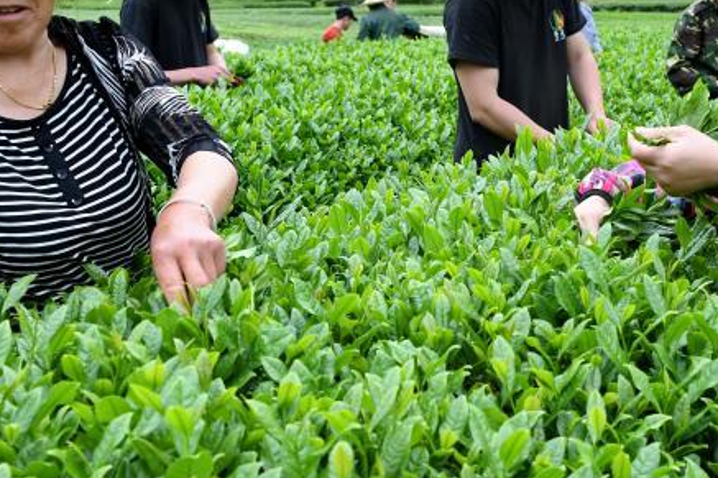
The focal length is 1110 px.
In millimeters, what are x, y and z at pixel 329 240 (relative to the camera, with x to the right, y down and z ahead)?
(-70, 5, 2781)

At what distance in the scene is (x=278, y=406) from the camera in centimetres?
184

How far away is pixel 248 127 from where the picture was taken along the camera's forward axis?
5.66 m

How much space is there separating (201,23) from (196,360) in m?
5.09

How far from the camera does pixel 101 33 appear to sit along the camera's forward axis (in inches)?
112

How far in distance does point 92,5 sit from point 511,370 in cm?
3422

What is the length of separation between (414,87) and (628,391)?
572cm

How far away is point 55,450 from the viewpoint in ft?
5.42

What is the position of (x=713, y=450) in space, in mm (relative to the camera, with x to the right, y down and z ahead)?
(641, 383, 1957)

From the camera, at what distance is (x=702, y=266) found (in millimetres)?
2568

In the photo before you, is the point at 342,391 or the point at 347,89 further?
the point at 347,89

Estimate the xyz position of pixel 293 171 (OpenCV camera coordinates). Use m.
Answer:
(-0.33, -0.34, 5.76)

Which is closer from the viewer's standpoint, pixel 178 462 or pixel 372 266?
pixel 178 462

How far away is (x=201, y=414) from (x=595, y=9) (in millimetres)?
34067

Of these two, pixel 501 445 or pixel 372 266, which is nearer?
pixel 501 445

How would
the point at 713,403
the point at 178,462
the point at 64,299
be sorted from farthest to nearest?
the point at 64,299 → the point at 713,403 → the point at 178,462

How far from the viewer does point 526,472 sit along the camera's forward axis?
1.74 m

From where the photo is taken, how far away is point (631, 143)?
2189mm

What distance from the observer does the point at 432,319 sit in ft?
7.17

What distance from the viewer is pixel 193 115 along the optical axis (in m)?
2.77

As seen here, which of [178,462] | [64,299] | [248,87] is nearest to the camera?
[178,462]

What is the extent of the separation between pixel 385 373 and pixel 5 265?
1.16 metres

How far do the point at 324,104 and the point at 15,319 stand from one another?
4.10 meters
